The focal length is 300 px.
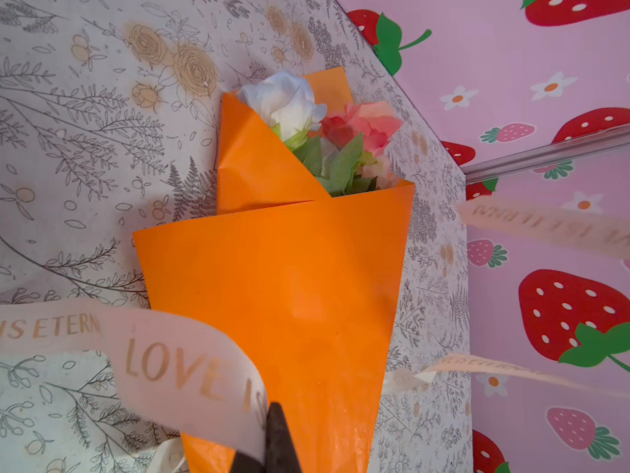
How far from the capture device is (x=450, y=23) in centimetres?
52.4

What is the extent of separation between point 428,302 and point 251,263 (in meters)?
0.431

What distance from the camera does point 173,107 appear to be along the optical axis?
229 mm

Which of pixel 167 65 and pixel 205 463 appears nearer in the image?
pixel 205 463

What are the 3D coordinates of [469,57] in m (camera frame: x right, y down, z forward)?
(0.258, -0.288, 0.579)

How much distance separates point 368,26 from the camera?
20.47 inches

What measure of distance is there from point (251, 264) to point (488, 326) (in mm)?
729

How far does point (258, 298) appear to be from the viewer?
242 mm

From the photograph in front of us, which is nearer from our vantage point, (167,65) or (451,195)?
(167,65)

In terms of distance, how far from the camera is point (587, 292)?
698mm

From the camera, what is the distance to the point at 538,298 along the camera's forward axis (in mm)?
741

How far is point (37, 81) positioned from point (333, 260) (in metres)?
0.257

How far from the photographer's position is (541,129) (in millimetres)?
747

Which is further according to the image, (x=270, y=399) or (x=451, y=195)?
(x=451, y=195)

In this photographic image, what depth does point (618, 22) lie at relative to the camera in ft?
1.743

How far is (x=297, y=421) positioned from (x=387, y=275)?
170 mm

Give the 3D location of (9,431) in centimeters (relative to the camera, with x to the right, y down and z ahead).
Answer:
(-16.4, 9.8, 13.2)

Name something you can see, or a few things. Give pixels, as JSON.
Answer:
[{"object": "ribbon", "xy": [174, 359]}]
